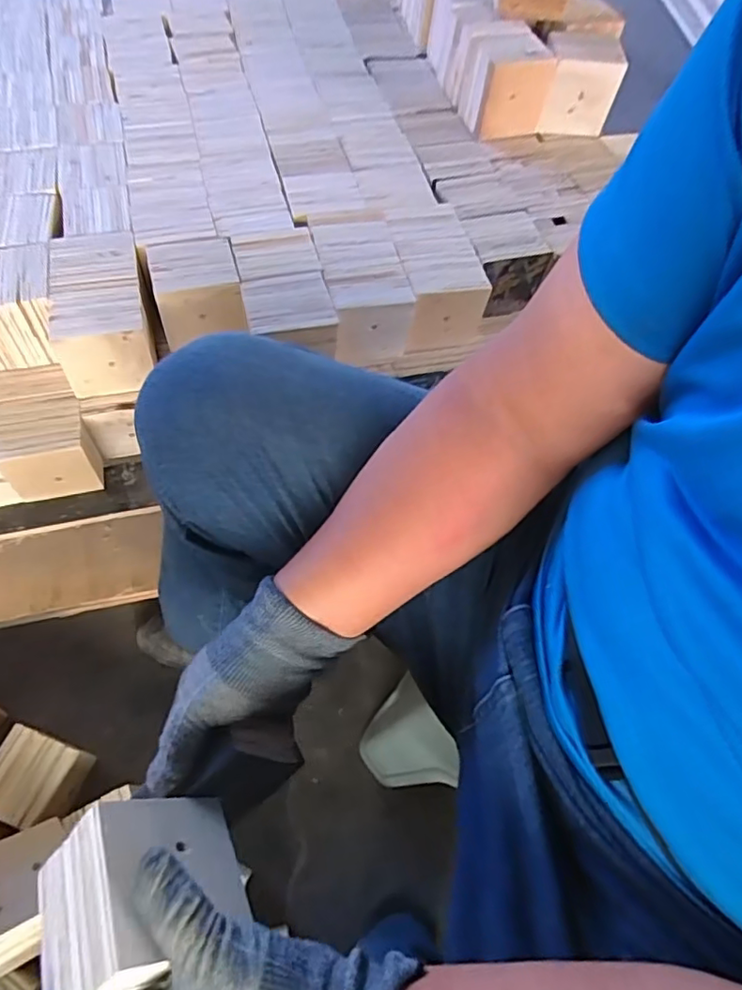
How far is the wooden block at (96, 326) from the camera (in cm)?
64.8
